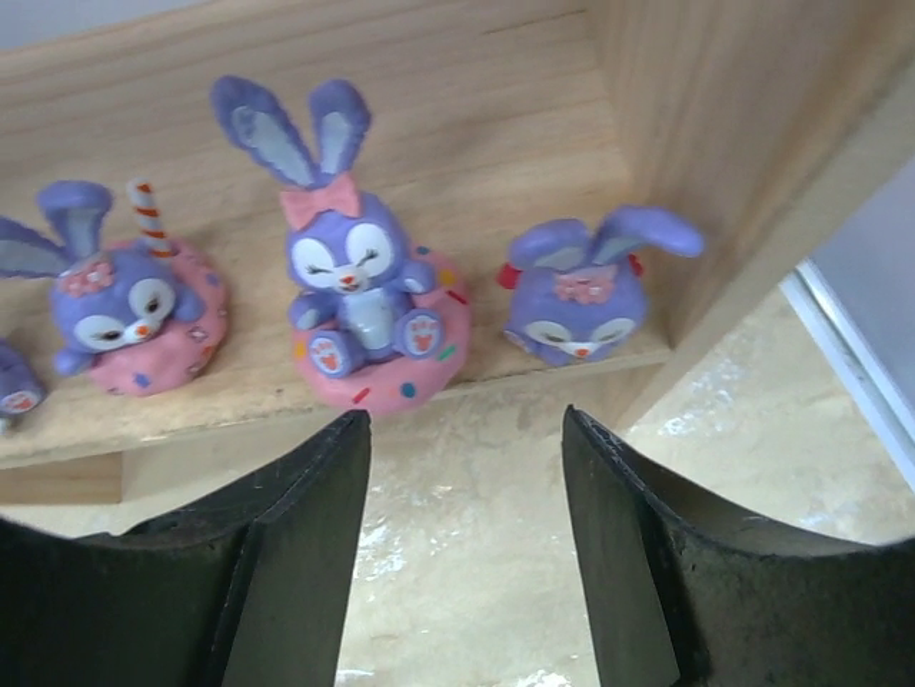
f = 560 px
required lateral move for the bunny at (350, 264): left
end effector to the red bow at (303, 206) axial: 4.9 cm
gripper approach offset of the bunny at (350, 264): 4.3 cm
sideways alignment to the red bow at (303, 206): left 4.5 cm
